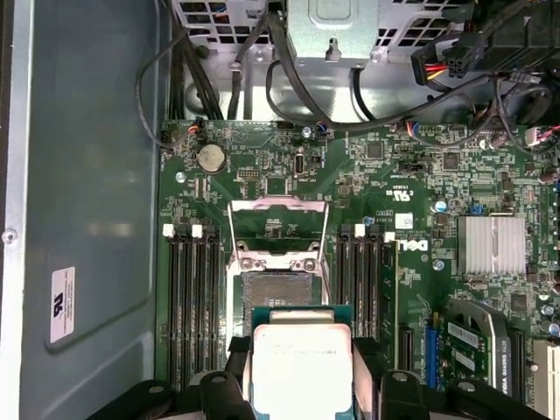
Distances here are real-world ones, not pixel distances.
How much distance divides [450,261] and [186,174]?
209 millimetres

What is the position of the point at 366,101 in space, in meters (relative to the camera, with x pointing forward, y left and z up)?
(0.277, -0.069, 0.091)

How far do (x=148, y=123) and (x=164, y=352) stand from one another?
167 mm

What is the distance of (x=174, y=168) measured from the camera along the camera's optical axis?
0.262 metres

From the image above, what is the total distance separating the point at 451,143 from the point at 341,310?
172mm

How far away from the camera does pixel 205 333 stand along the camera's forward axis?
0.257 metres

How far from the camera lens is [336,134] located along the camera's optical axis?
0.862 feet

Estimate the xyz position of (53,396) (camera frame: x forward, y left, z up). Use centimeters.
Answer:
(14.6, 9.6, -7.8)

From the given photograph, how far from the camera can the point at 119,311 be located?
0.671ft

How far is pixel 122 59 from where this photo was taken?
0.670 ft

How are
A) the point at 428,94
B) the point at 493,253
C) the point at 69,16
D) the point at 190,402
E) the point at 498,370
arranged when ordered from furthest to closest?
the point at 428,94 → the point at 493,253 → the point at 498,370 → the point at 69,16 → the point at 190,402

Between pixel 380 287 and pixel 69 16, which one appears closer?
pixel 69 16

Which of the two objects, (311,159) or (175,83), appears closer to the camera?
(311,159)

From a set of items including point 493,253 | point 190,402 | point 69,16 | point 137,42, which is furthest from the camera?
point 493,253

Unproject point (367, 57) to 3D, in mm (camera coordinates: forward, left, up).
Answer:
(182, -46, 83)

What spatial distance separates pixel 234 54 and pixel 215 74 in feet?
0.073

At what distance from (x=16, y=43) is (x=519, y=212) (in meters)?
0.311

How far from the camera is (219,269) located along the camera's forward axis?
25.8cm

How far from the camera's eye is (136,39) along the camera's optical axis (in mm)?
224

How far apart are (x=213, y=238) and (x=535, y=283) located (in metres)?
0.244

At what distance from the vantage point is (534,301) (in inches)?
10.15

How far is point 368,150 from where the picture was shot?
26.2 centimetres

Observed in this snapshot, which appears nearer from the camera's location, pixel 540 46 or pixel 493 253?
pixel 540 46
